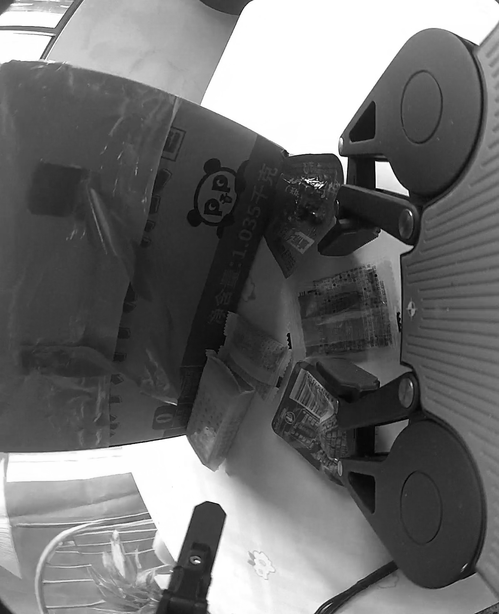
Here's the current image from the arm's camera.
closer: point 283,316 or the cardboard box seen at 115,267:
cardboard box seen at 115,267
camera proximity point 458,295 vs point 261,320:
point 458,295
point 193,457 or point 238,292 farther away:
point 193,457
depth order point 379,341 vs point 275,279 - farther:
point 275,279
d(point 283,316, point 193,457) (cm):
21.0
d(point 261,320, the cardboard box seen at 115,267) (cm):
11.2
